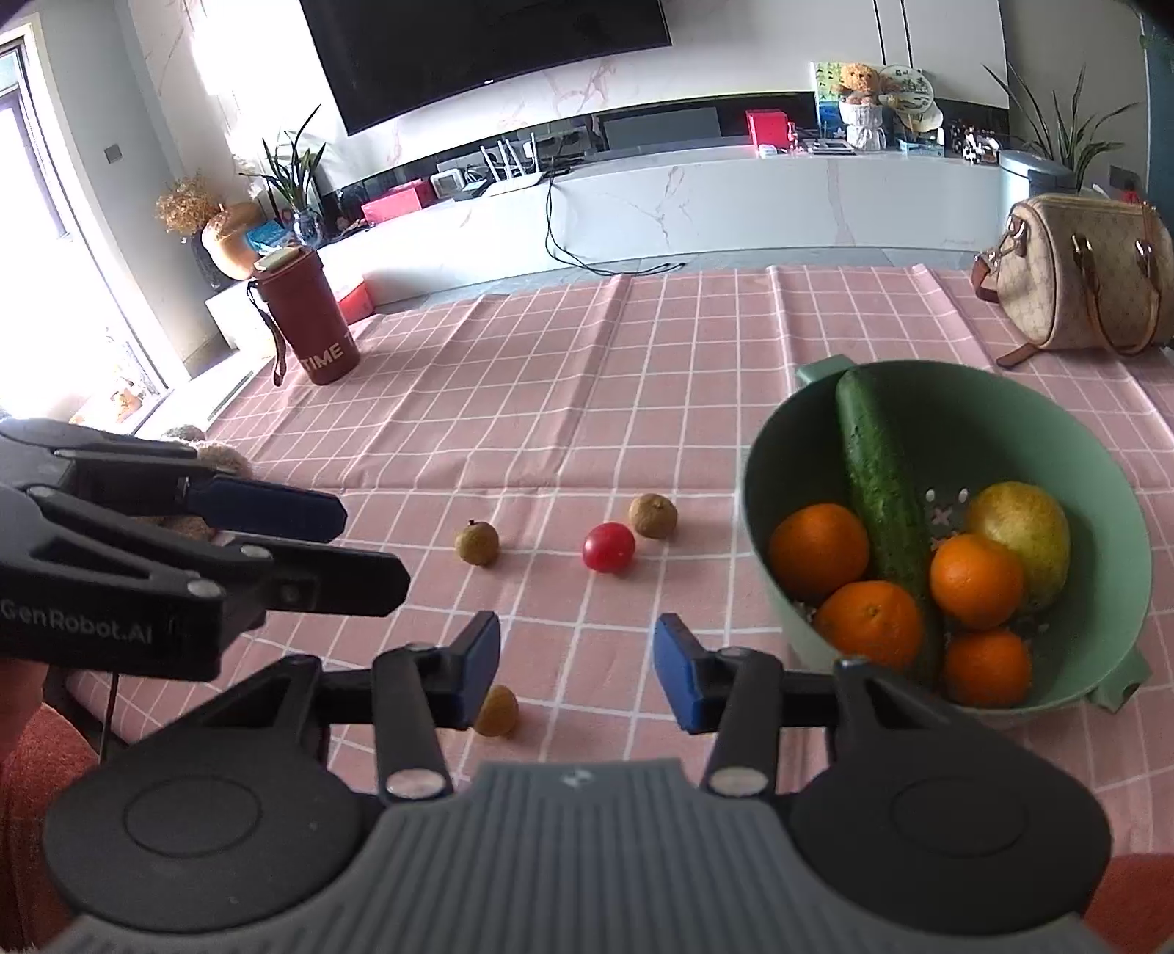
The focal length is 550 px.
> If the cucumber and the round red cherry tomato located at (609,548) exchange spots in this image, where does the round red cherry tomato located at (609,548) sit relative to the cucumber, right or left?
Right.
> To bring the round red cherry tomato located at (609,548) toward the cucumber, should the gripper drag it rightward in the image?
Yes.
